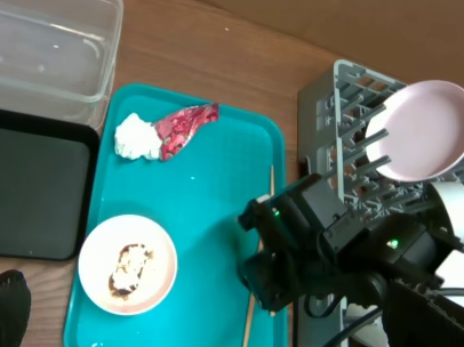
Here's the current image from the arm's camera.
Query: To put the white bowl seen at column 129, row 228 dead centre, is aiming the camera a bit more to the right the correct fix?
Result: no
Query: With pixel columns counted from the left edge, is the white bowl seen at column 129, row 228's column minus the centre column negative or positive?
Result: negative
